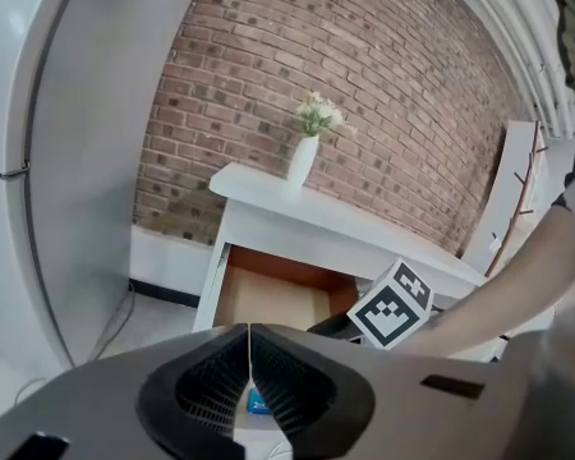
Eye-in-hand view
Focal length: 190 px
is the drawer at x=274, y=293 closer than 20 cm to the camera no
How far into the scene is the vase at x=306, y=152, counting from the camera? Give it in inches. Close to 27.7 in.
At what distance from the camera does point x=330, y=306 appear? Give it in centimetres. I'd estimate 48.5 cm.
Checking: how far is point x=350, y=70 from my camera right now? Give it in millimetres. 713 mm or so.
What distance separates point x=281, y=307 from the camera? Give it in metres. The camera is 0.425 m from point x=281, y=307.
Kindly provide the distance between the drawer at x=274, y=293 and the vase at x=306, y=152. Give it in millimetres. The distance is about 520 mm.
